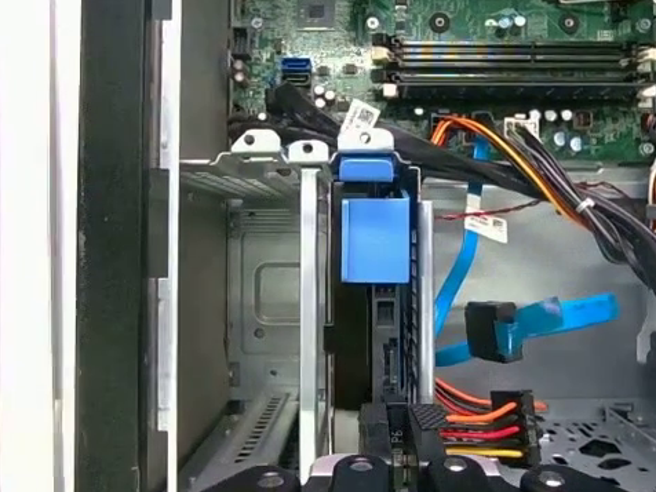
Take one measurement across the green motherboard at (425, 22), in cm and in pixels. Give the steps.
Physical span: about 24.0 cm
Edges: (234, 22), (653, 22)
Span in pixels = 653 - 234 = 419 px
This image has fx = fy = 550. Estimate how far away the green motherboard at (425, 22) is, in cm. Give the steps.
Distance from the camera = focal length * physical span / span in pixels = 550 * 24.0 / 419 = 31.5 cm
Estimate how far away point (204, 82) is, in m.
0.248
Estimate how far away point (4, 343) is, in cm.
32.7
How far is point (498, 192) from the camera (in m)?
0.281
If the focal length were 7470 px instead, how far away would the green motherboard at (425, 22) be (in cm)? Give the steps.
Distance from the camera = focal length * physical span / span in pixels = 7470 * 24.0 / 419 = 427.9 cm
